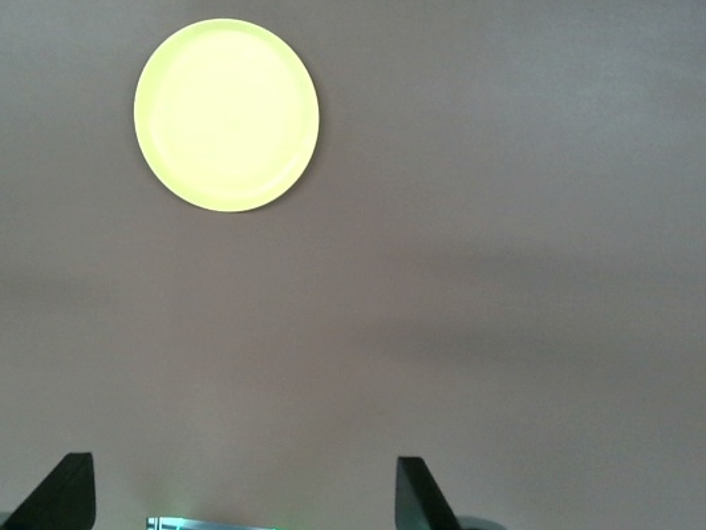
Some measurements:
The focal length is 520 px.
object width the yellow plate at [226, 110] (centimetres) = 18
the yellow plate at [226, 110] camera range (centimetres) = 52
